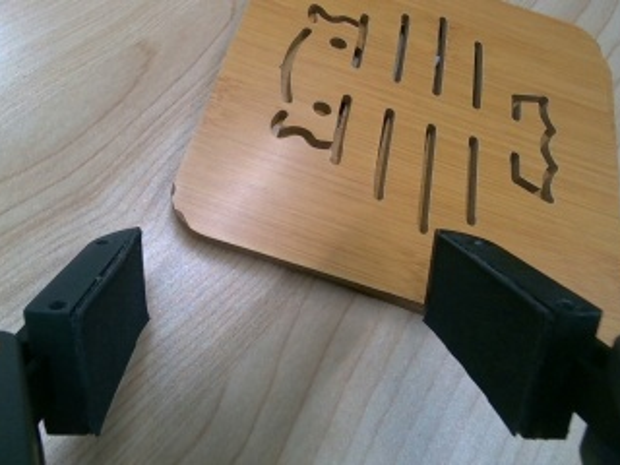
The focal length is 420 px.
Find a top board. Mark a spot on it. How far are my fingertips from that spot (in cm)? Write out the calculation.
Where the fingertips would meet: at (285, 260), depth ≈ 11.4 cm
Top board: at (407, 117), depth ≈ 13.9 cm
Ahead = object depth - fingertip depth = 13.9 - 11.4 = 2.5 cm
Right of the fingertips ≈ 4.3 cm
Down from the fingertips ≈ -4.6 cm
Distance = sqrt(ahead^2 + right^2 + down^2) = sqrt(2.5^2 + 4.3^2 + (-4.6)^2) = 6.8 cm
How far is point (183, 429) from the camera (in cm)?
10.1
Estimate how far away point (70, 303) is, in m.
0.066
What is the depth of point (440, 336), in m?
0.092
